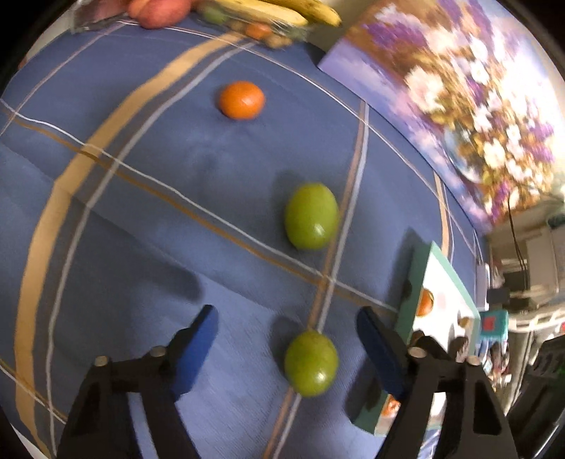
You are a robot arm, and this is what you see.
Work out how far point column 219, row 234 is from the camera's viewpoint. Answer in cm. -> 14.5 cm, roughly.
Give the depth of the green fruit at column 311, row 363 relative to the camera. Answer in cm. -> The depth is 12.6 cm.
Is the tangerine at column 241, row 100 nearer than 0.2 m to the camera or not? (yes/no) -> Yes.
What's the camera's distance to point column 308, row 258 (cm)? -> Maybe 17.3 cm.
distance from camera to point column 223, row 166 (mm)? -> Estimated at 154 mm.
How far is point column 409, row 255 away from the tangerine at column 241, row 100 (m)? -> Approximately 0.246 m.
